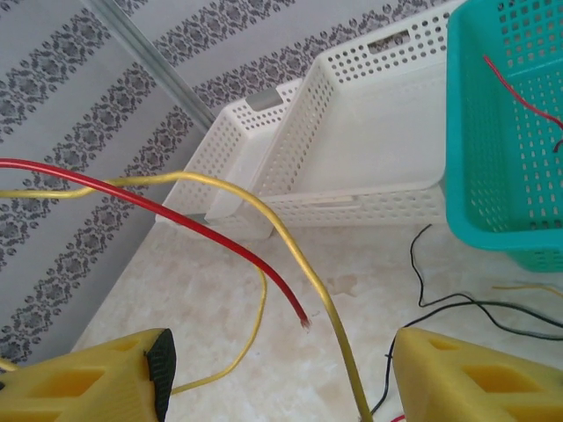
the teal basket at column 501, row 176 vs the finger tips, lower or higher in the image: higher
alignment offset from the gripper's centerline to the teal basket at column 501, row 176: 22.4cm to the right, 4.4cm down
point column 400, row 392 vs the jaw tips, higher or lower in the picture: lower
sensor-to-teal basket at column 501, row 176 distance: 34.9cm
